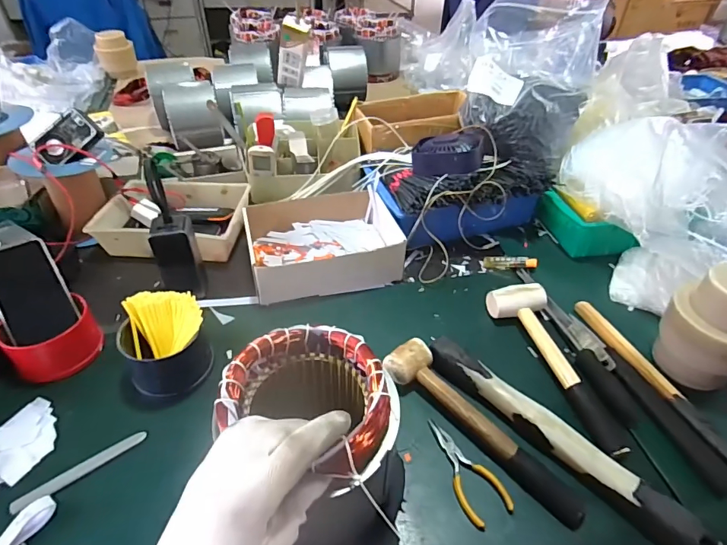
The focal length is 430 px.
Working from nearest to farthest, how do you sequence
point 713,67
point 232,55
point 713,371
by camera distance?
point 713,371 → point 232,55 → point 713,67

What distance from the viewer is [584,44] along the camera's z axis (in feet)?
2.416

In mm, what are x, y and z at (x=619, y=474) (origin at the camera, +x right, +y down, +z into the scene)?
(266, 210, 449)

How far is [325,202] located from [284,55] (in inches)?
16.05

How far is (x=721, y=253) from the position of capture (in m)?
0.660

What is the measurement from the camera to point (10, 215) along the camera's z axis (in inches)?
29.81

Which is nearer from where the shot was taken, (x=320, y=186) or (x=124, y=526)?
(x=124, y=526)

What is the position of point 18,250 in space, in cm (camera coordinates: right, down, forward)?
(-45.9, -2.9, 57.4)

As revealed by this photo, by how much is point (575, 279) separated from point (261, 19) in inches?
51.93

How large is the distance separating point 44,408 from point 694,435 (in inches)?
30.52

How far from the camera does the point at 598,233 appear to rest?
29.83 inches

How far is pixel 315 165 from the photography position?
865 mm

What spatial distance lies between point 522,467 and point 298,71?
91.0cm

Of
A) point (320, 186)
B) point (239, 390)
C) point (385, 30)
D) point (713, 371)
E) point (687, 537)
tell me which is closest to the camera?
point (239, 390)

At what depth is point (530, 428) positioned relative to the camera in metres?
0.500

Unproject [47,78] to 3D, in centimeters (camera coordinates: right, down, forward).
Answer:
(-93.3, -57.1, 127.3)

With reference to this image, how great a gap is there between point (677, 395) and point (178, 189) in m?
0.858

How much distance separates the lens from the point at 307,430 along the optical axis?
0.939ft

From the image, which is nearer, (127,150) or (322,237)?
(322,237)

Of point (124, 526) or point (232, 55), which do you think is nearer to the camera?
point (124, 526)

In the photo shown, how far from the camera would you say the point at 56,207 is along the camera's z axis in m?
0.790

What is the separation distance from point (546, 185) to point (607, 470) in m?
0.478

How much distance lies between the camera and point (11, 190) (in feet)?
2.637
